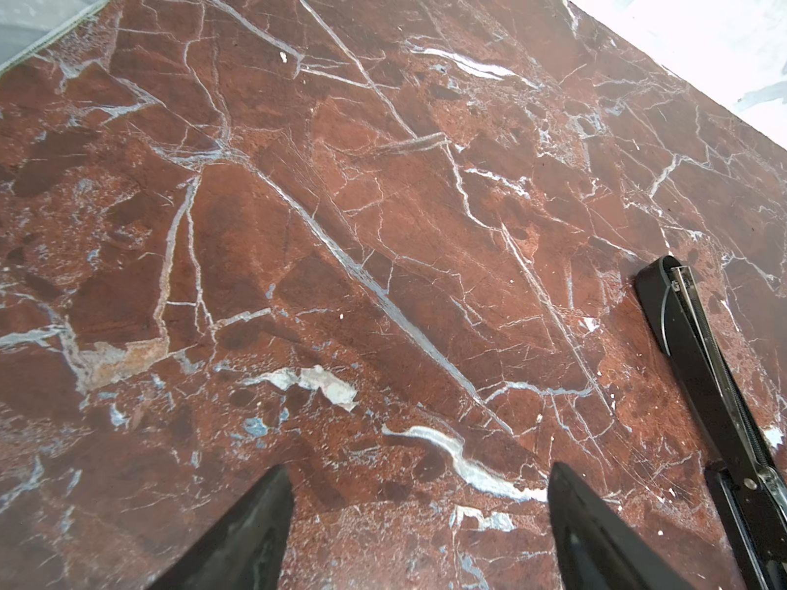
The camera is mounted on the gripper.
Input: Which of the long black stapler seen at 779,558 or the marble seen at 307,226 leaves more empty space between itself and the top of the image? Format: JSON
Output: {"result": "the long black stapler"}
Input: Which way in the image would the long black stapler seen at 779,558 need to slide to cover the marble seen at 307,226, right or left? Format: JSON
Output: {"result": "left"}
Input: If a vertical line is drawn on the image halfway between the marble seen at 307,226 and the long black stapler seen at 779,558, is the marble seen at 307,226 to its left or right? Format: JSON
Output: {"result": "left"}
Input: If the screen darkens row by row starting at the top, which of the long black stapler seen at 779,558 or the marble seen at 307,226 goes dark first? Format: JSON
Output: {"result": "the marble"}
